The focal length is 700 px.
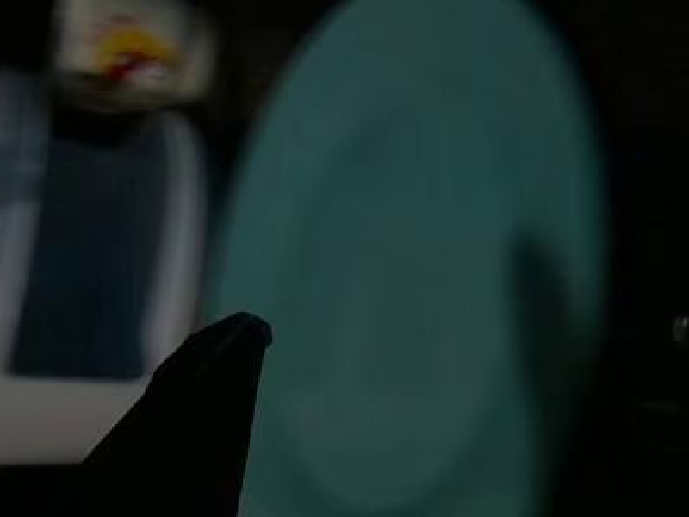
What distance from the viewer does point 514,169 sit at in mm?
190

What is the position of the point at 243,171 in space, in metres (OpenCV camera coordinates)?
(-0.049, -0.044, 0.353)

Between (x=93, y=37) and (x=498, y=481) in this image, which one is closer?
(x=498, y=481)

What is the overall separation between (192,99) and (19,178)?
0.135 metres

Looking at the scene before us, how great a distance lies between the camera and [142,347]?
0.413 meters

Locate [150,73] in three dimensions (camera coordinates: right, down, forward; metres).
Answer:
(-0.120, -0.116, 0.446)

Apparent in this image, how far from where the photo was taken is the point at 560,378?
0.163 meters

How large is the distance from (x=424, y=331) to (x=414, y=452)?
37 millimetres

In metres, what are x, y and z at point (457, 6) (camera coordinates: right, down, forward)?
(0.035, -0.078, 0.211)

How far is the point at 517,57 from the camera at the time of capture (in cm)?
18.9

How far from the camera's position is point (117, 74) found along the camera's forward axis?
1.448 feet

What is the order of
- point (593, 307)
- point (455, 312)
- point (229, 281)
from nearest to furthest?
point (593, 307) → point (455, 312) → point (229, 281)

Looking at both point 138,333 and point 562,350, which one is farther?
point 138,333

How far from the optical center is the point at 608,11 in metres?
0.172

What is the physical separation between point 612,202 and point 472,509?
0.086 meters

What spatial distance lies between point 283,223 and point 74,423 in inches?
7.07

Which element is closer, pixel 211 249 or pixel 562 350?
pixel 562 350

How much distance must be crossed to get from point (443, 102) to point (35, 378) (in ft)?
0.883

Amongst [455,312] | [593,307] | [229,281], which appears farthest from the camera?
[229,281]

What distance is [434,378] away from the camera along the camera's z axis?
210mm

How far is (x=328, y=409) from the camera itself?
26.2 cm

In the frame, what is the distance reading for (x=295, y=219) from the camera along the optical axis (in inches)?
12.42

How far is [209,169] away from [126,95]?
8.3 cm
